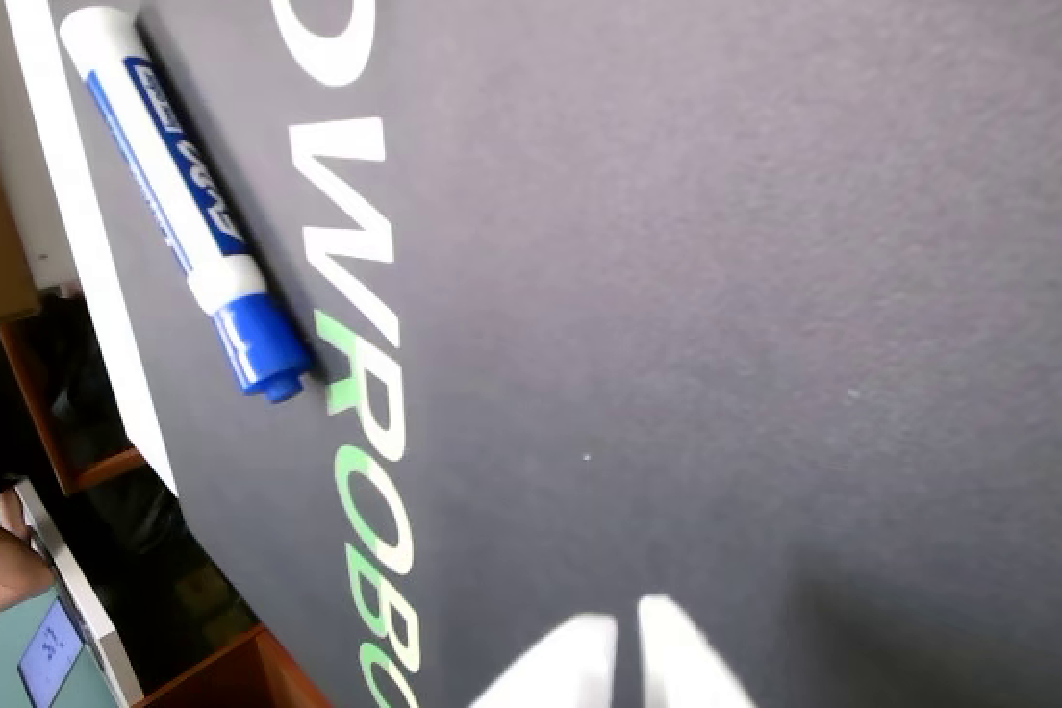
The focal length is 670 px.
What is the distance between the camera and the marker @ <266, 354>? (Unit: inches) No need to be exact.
The marker @ <266, 354> sits about 7 in away.
